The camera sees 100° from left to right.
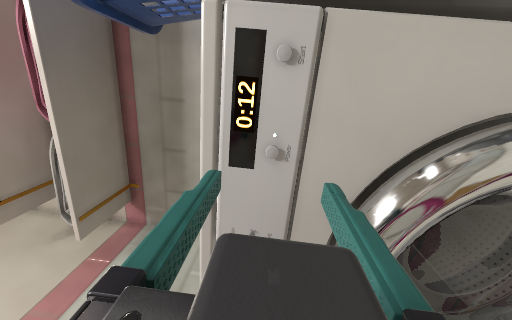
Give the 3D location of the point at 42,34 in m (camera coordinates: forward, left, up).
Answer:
(0.543, 0.540, 0.317)

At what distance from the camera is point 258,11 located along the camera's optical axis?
8.24 inches

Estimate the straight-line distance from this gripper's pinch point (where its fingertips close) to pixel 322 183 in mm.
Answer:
122

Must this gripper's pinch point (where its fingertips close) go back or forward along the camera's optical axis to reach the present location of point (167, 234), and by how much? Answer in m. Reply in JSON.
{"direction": "back", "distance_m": 0.075}

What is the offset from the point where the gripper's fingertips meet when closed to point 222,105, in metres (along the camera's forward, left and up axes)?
(0.075, 0.050, 0.082)

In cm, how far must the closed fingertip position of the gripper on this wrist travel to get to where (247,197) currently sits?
11.4

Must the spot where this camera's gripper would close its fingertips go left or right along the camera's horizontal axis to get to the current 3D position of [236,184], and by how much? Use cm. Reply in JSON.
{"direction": "left", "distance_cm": 3.6}

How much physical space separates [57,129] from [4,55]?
16.14 inches

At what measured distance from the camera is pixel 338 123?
0.792 feet

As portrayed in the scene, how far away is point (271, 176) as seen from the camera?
0.865 feet

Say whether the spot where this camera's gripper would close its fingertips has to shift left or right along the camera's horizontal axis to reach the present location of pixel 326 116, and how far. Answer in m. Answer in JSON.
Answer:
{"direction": "right", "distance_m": 0.067}

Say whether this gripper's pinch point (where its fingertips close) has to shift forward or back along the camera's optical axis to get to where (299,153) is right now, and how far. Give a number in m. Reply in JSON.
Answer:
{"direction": "forward", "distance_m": 0.086}

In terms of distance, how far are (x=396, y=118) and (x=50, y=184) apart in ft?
4.15

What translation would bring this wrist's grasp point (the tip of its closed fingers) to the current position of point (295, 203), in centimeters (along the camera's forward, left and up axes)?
(11.2, -3.9, -3.6)

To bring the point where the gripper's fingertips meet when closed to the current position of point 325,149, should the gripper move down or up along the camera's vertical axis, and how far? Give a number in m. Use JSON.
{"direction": "up", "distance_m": 0.033}

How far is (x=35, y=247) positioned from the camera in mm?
839

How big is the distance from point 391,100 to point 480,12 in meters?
0.13

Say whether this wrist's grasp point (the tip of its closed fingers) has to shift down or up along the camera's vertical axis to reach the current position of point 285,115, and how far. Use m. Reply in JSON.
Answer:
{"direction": "up", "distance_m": 0.070}

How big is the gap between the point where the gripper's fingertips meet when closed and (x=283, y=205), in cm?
11.7

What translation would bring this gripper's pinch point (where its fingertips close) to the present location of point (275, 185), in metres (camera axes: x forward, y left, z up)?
(0.100, -0.012, -0.011)
